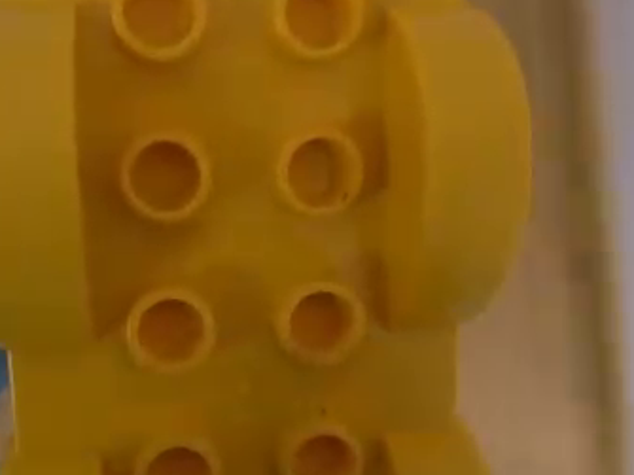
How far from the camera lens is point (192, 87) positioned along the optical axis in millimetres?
74

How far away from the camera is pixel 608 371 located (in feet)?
0.581

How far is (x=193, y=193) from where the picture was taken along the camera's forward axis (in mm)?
73

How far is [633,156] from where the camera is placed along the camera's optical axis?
17.2 centimetres

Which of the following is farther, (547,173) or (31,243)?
(547,173)

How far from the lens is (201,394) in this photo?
7.7cm

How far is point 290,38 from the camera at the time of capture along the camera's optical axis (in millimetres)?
74

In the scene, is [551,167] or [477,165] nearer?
[477,165]

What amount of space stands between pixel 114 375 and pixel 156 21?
0.118 feet

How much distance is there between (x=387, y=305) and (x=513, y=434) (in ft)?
0.364

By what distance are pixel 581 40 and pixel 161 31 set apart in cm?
11.8

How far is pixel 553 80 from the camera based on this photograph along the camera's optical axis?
0.165m

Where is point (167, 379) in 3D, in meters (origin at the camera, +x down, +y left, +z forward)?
(0.015, 0.016, 0.076)

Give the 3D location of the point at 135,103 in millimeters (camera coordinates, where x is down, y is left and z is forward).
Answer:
(-13, 18, 73)

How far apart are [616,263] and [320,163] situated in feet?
0.392

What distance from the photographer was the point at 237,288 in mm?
76

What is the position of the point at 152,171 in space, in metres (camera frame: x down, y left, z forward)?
(-0.007, 0.016, 0.073)

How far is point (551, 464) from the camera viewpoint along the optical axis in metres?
0.179

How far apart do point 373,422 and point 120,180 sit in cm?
3.8

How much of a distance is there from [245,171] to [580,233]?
116mm

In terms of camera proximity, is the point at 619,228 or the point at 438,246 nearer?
the point at 438,246
